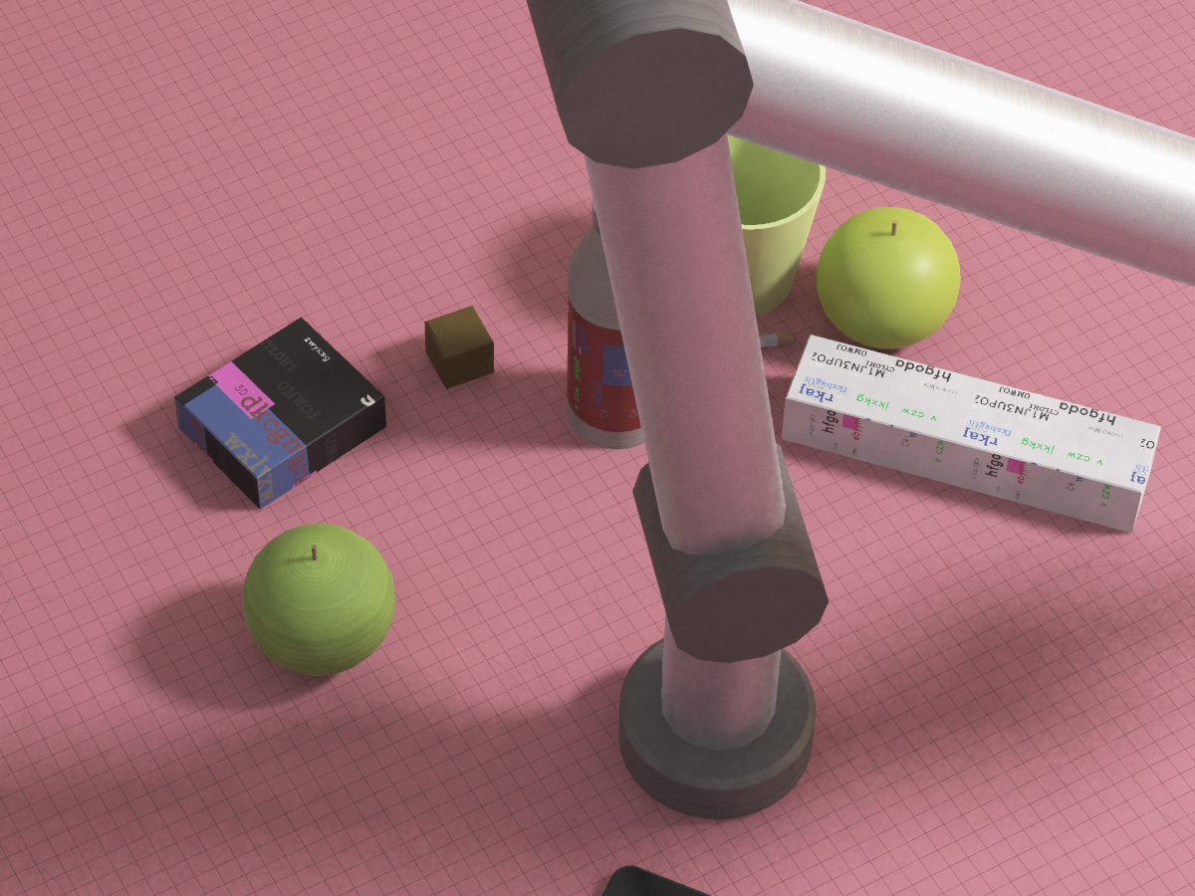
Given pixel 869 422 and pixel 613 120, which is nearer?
pixel 613 120

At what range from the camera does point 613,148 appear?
1.27 meters

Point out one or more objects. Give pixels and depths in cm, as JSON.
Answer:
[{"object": "box", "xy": [970, 433], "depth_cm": 176.8}]

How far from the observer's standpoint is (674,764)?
1.65m

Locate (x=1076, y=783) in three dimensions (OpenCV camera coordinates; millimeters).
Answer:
(237, 166, 1682)

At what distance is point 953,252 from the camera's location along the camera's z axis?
182.2 cm

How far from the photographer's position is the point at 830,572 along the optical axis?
1.76 metres

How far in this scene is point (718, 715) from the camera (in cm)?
162.5

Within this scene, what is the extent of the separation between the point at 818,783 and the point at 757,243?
0.982ft

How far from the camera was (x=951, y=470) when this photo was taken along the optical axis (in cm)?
178.4

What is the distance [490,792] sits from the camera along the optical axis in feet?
5.49

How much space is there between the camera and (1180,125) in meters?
1.95

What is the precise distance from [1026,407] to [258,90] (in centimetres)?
49.4

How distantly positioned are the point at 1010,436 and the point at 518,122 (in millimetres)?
365

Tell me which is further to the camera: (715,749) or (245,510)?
(245,510)

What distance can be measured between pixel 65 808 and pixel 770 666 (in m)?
0.35

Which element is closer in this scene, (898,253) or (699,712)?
(699,712)

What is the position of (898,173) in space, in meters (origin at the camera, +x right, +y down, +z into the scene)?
(0.116, -0.106, 1.309)
